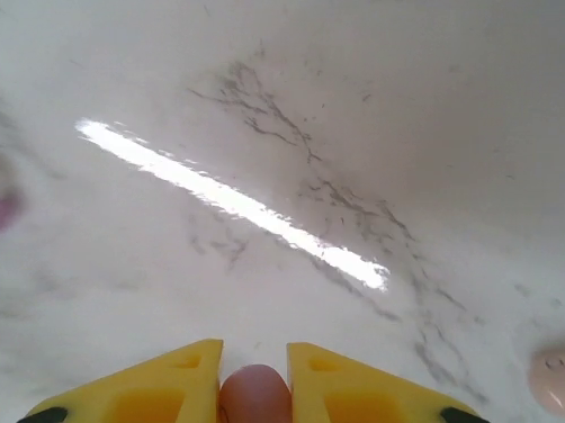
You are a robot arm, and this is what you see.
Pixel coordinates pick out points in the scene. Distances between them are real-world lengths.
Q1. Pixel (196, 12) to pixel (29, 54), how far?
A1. 0.051 meters

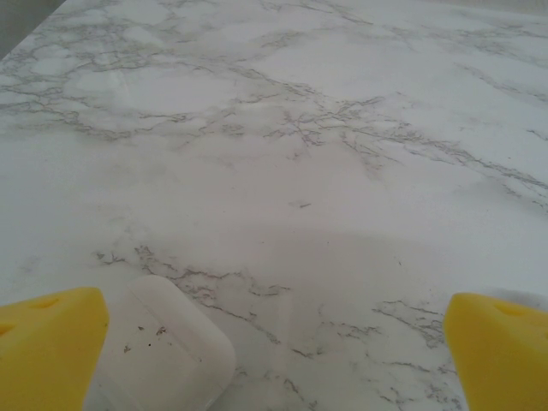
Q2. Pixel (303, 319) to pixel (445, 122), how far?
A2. 0.178 meters

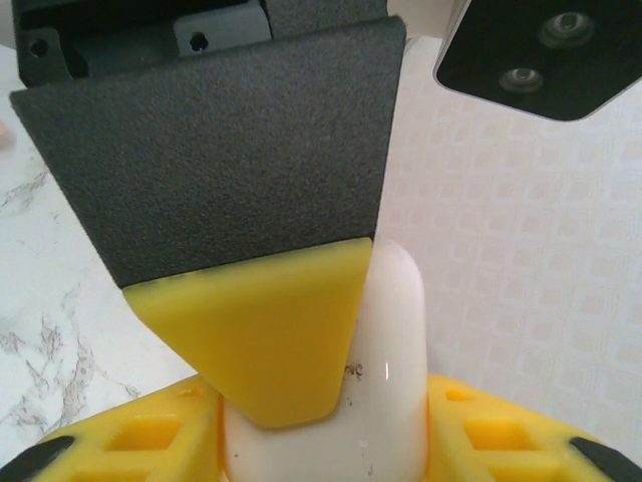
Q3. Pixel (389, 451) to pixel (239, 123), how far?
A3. 0.066 meters

